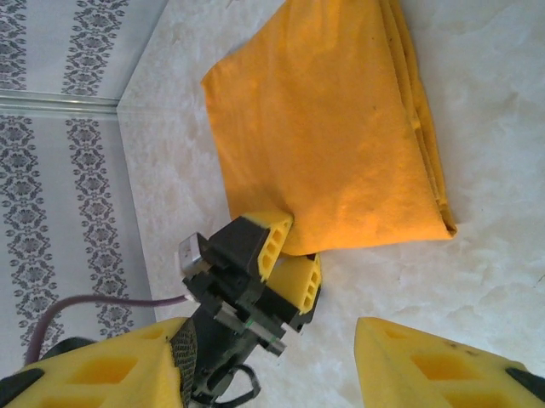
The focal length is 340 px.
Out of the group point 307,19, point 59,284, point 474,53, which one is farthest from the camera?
point 59,284

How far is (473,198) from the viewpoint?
7.95 inches

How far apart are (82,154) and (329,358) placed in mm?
719

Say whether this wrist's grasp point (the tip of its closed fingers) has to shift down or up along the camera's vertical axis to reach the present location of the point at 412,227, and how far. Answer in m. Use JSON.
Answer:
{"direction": "up", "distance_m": 0.023}

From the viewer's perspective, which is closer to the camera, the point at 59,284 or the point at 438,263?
the point at 438,263

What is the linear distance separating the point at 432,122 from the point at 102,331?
75.5 cm

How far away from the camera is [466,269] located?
210 mm

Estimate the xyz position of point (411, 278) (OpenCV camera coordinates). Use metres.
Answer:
(0.100, 0.051, 0.240)

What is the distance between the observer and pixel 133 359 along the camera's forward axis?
0.228 feet

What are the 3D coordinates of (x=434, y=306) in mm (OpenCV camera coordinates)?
(111, 68, 228)

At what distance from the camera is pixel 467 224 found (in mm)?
206

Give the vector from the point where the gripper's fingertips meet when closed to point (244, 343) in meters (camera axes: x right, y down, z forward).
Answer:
(-0.022, 0.068, 0.160)

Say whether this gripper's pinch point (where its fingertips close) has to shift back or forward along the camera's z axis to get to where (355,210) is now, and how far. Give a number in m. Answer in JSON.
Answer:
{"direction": "forward", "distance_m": 0.147}

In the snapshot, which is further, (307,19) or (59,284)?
(59,284)

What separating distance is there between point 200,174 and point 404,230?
1.090ft

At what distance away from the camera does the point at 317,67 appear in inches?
10.01

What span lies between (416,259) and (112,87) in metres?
0.752

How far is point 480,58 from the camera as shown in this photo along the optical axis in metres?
0.190

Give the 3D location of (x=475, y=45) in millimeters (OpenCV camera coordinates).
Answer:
(117, -94, 191)

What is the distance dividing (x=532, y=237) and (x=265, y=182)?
0.205 m

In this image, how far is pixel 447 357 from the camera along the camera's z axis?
0.070m

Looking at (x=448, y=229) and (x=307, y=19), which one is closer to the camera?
(x=448, y=229)

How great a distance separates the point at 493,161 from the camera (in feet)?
0.627

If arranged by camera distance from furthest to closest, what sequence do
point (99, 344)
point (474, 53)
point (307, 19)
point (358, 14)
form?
1. point (307, 19)
2. point (358, 14)
3. point (474, 53)
4. point (99, 344)

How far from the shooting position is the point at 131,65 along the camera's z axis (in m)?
0.667

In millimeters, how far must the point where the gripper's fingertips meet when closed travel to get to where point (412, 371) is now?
40

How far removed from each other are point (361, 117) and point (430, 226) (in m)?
0.085
